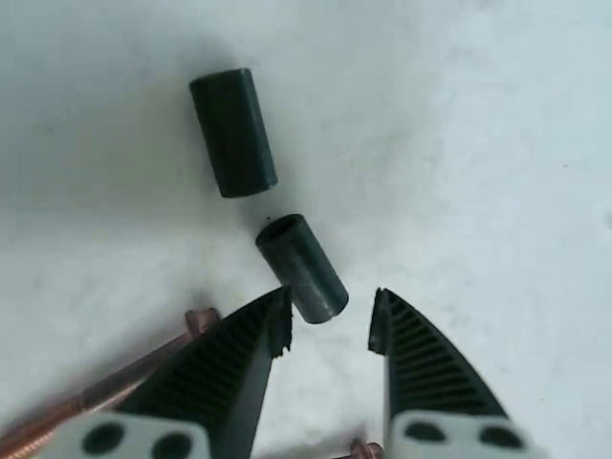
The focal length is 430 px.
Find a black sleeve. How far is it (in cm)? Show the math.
Position in the image: (300, 267)
Edges: (274, 221), (331, 317)
Size in pixels = √((331 - 274)² + (317 - 221)²) = 112 px
Real size ≈ 3.9 cm
Depth = focal length × real size / size in pixels = 430 × 3.9 / 112 = 15.0 cm
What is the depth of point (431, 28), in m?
0.155
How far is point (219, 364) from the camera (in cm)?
9.7
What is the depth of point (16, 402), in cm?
12.5
